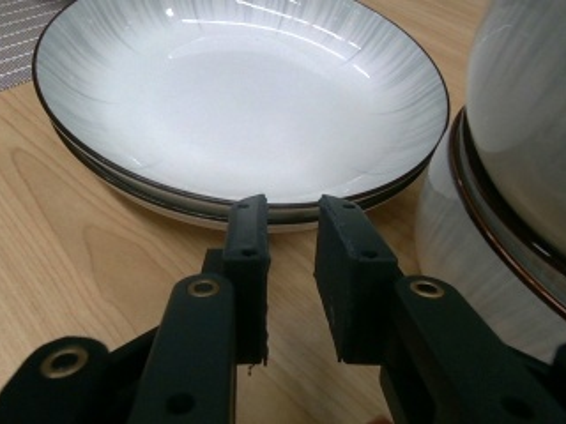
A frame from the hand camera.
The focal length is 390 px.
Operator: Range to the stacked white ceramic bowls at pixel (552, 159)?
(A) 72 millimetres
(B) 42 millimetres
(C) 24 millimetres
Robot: (A)
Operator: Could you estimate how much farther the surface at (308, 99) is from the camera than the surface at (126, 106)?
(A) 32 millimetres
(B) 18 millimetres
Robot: (A)
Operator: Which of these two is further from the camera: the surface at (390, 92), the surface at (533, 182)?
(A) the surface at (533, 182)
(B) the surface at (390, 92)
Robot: (B)
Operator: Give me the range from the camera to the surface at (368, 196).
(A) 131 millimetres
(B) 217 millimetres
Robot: (A)
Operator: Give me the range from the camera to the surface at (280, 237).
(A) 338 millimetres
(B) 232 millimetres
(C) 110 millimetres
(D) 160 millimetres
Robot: (D)
